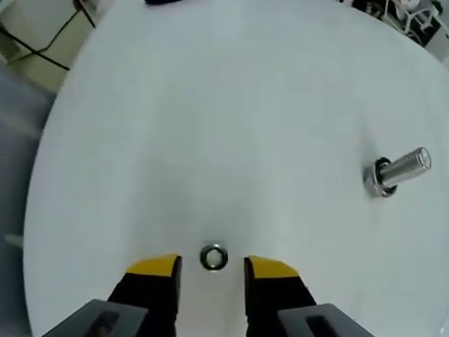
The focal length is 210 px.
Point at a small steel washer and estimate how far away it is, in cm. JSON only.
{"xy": [213, 257], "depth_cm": 13.1}
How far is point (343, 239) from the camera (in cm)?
13.0
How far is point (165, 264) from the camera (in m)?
0.09
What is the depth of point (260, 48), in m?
0.19
